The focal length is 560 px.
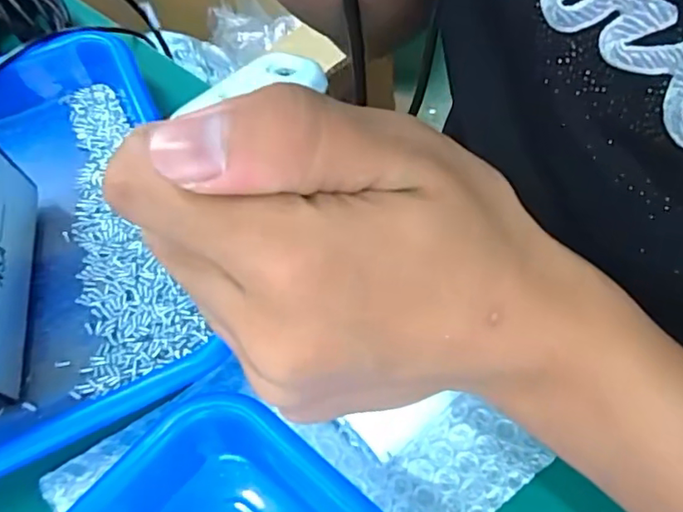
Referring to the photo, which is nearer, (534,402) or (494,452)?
(534,402)

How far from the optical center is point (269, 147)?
115 mm

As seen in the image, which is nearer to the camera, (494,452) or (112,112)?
(494,452)

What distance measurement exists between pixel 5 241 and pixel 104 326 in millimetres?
58

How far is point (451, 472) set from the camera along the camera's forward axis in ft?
0.725

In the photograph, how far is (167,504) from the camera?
22.1 centimetres

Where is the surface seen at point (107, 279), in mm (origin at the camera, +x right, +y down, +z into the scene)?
(-114, 13, 287)

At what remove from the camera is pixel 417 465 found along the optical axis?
225 millimetres

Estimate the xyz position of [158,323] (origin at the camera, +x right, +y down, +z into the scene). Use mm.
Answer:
(-84, 33, 268)

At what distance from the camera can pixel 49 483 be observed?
0.775 feet

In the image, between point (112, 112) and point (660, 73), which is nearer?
point (660, 73)

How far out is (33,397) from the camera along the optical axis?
0.850 feet

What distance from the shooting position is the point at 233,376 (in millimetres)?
253

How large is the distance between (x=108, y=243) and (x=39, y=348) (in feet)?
0.199

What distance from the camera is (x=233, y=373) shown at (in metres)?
0.253

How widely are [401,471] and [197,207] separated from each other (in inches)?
6.08

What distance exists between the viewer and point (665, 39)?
0.511ft

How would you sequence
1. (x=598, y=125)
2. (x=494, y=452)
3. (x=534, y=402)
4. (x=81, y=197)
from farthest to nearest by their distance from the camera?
(x=81, y=197), (x=494, y=452), (x=598, y=125), (x=534, y=402)

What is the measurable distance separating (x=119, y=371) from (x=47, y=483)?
0.053 metres

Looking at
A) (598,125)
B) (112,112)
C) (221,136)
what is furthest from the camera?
(112,112)

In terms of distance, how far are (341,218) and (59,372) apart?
20.2cm

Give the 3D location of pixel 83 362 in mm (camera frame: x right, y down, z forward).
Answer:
(-117, 50, 263)

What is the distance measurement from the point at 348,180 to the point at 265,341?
40 mm
